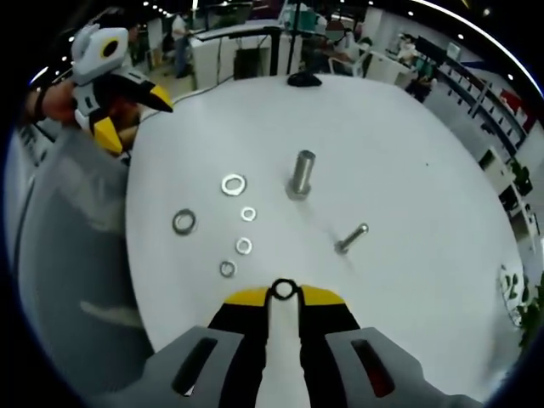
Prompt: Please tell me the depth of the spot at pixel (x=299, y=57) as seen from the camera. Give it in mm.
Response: 1687 millimetres.

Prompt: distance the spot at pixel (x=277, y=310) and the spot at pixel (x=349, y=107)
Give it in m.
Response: 0.474 metres.

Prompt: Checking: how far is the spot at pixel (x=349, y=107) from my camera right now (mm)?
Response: 394 millimetres.

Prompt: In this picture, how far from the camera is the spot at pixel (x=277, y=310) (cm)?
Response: 16.5 centimetres.

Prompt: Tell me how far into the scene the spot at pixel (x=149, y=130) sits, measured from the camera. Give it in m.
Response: 0.304 metres.

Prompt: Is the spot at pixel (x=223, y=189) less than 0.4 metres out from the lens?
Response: Yes.

